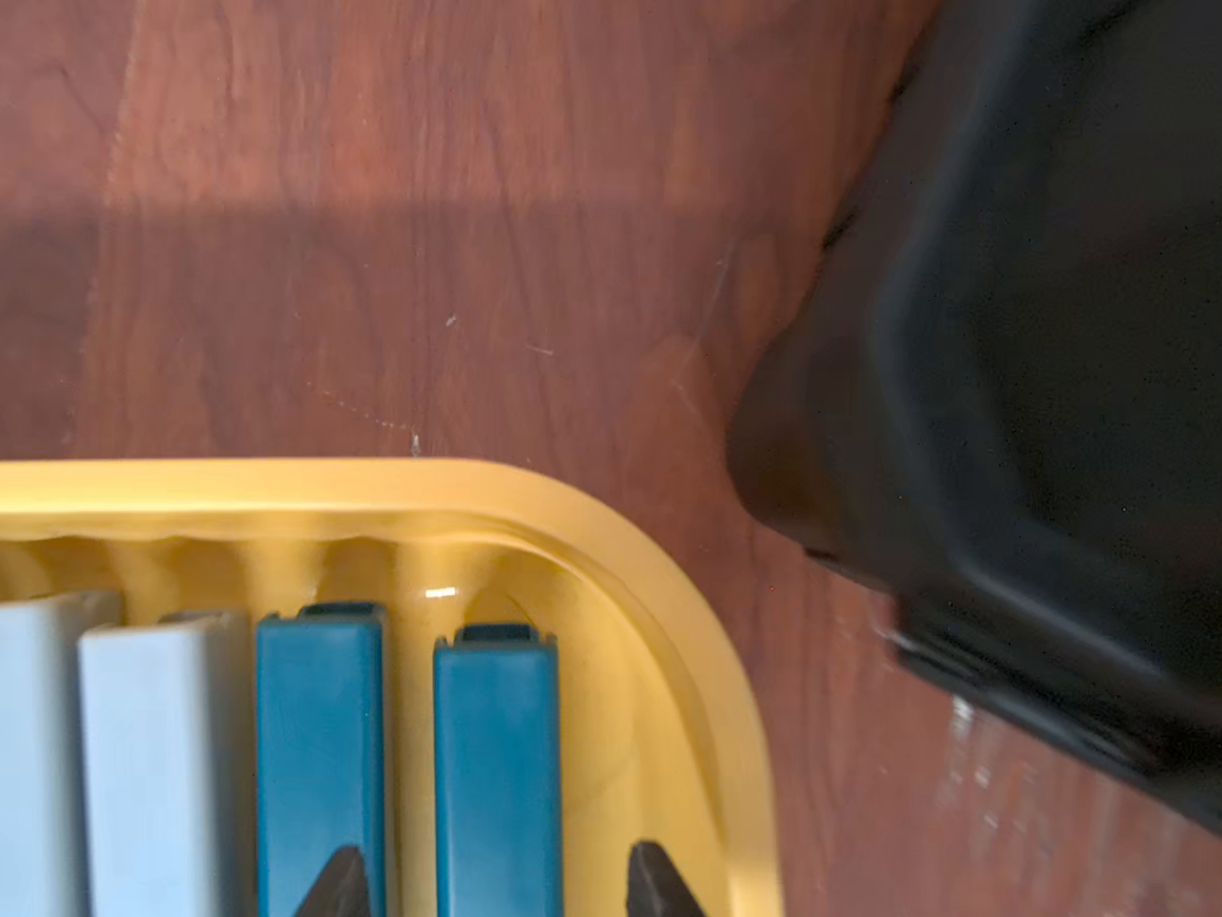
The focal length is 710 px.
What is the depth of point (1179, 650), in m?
0.068
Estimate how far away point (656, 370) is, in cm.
18.7
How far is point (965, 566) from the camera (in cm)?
7.1
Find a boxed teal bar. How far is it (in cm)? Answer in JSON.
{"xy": [500, 670], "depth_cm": 15.2}
